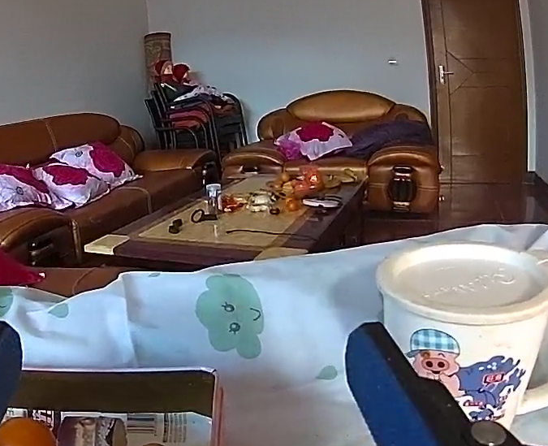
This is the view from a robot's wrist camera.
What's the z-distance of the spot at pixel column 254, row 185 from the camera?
243 cm
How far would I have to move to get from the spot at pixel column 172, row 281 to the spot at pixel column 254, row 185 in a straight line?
210 cm
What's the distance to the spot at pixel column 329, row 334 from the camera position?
32 cm
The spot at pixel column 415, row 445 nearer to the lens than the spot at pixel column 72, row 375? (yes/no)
yes
